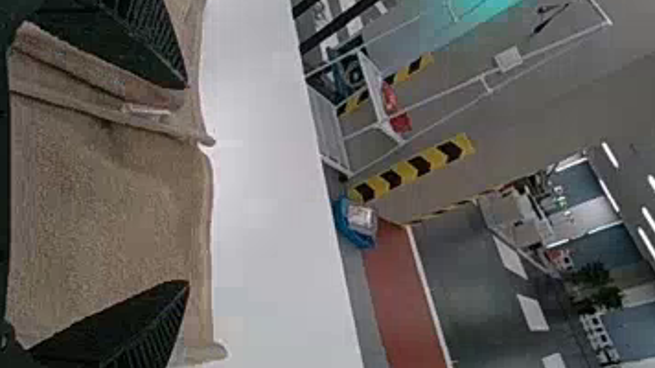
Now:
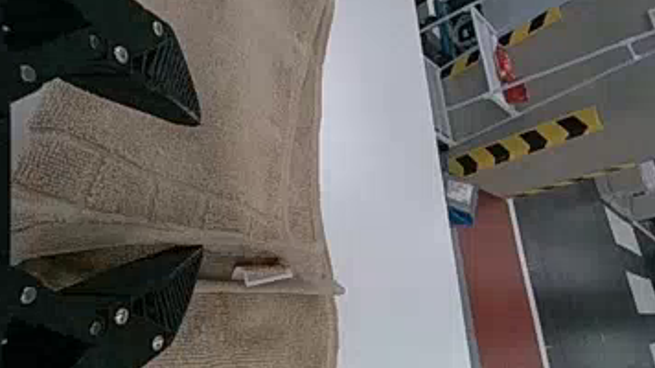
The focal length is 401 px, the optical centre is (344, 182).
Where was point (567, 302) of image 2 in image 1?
[468, 321]
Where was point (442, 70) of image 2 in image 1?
[338, 108]
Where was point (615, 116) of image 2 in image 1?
[481, 140]
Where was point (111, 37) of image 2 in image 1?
moved
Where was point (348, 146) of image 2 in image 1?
[227, 80]
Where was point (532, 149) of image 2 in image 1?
[420, 173]
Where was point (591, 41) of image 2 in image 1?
[457, 80]
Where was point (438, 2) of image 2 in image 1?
[331, 50]
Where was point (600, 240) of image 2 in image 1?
[490, 264]
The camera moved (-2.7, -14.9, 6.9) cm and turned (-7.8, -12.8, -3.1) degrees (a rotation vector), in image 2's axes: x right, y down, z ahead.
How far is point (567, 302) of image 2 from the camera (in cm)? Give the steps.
Same point in image 1: (468, 321)
Lens distortion: small
Without the rotation = (468, 321) rotated by (7.8, 12.8, 3.1) degrees = (561, 282)
Shift in y = 282 - 302 = -20 px
Pixels from centre = 282 - 182 = 100 px
Depth = (focal length * move down - pixels from centre * move ahead) / shift = (401 * (-14.9) - 100 * 6.9) / (-20) = (-5974.9 - 690) / (-20) = -6664.9 / (-20) = 333.2 cm
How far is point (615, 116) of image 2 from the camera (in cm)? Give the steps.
Same point in image 1: (481, 140)
Lens distortion: small
Without the rotation = (481, 140) rotated by (7.8, 12.8, 3.1) degrees = (601, 87)
Shift in y = 87 - 116 = -29 px
Pixels from centre = 87 - 182 = -95 px
Depth = (focal length * move down - pixels from centre * move ahead) / shift = (401 * (-14.9) - (-95) * 6.9) / (-29) = (-5974.9 - (-655.5)) / (-29) = -5319.4 / (-29) = 183.4 cm
